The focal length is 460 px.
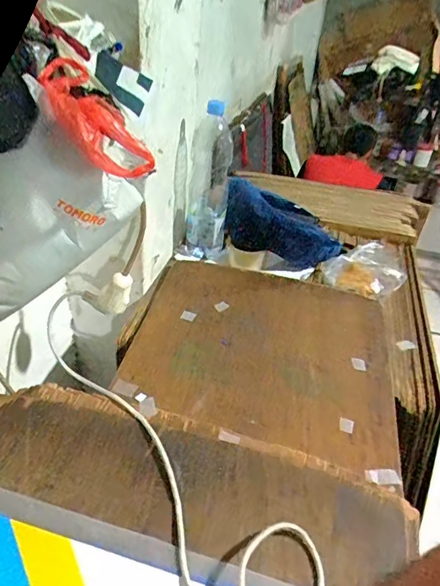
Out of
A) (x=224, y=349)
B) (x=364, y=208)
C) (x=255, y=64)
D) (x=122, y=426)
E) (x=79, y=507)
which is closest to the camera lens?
(x=79, y=507)

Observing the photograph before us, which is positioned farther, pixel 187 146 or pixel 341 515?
pixel 187 146

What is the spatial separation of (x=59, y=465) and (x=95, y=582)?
0.168 metres

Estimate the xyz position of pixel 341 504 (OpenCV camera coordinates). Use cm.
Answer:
(15.7, 27.3, 59.2)

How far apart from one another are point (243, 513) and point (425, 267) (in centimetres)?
248.1

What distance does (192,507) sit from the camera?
576mm

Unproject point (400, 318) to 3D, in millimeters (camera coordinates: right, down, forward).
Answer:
(365, 51, 926)

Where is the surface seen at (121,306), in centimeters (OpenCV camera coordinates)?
(-15.9, 2.1, 73.8)

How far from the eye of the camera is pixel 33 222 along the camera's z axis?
1.501 ft

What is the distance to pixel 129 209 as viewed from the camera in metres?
0.495

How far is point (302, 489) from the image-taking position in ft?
1.999

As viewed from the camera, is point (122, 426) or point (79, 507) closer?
point (79, 507)

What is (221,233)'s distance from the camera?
41.91 inches

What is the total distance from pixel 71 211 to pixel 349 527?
497mm

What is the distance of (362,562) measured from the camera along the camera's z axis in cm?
53.1

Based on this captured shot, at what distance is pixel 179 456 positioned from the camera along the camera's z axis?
63.1 cm

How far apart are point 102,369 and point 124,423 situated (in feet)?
1.442

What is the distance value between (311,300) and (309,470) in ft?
1.243

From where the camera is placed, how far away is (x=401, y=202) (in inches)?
56.46

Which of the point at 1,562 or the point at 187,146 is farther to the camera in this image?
the point at 187,146

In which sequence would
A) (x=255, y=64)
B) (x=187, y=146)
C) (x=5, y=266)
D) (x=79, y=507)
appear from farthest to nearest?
1. (x=255, y=64)
2. (x=187, y=146)
3. (x=79, y=507)
4. (x=5, y=266)

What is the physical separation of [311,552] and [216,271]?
0.594m

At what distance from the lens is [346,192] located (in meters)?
1.328
